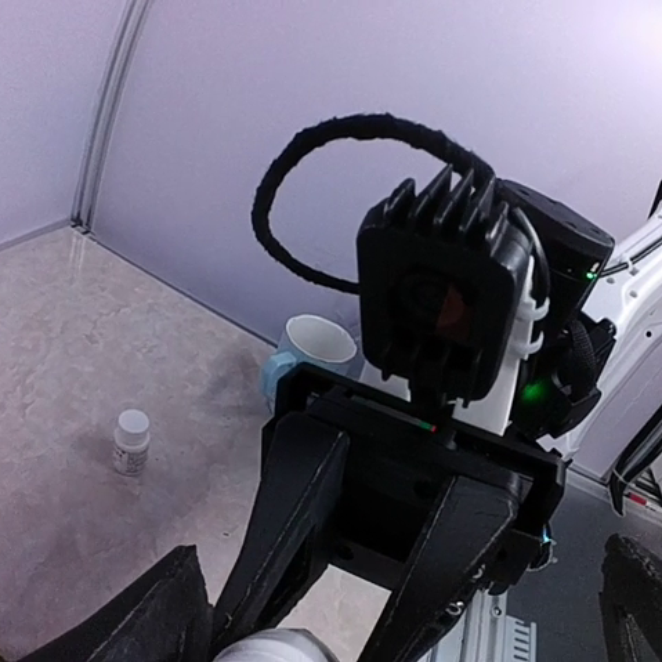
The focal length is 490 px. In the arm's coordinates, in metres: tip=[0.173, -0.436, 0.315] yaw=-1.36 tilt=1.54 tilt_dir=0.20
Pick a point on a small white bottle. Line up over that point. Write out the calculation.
Small white bottle: pixel (130, 434)
Where the gripper would land: (376, 605)
Error right in the picture ≈ -0.143 m
Error up in the picture ≈ 0.229 m
Picture right, in the arm's axes = (cos(yaw), sin(yaw)) = (cos(-1.36), sin(-1.36)) = (0.209, -0.978)
Picture up, in the arm's axes = (-sin(yaw), cos(yaw)) = (0.978, 0.209)
Move = error right × picture right + error up × picture up = -0.143 × (0.209, -0.978) + 0.229 × (0.978, 0.209) = (0.194, 0.188) m
New position = tip + move = (0.173, -0.436) + (0.194, 0.188) = (0.367, -0.248) m
Length of the move = √(0.194² + 0.188²) = 0.270 m
Lined up before the move (within 0.02 m)? 0.270 ≥ 0.02, so no
